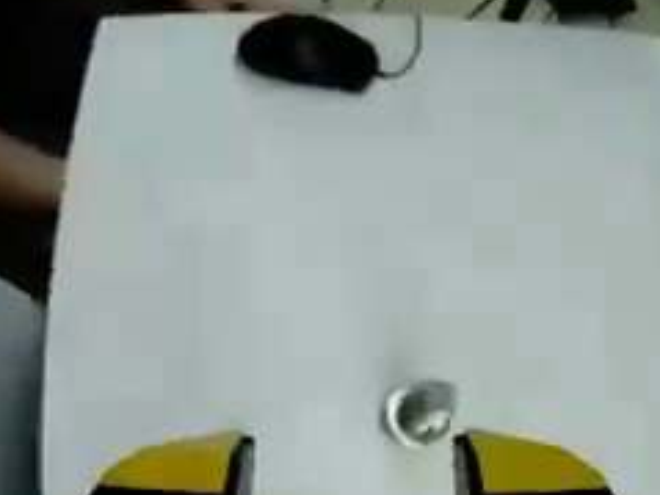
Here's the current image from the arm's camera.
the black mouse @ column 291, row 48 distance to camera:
44.6 cm
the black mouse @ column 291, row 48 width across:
5.6 cm
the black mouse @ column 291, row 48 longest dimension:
10.7 cm
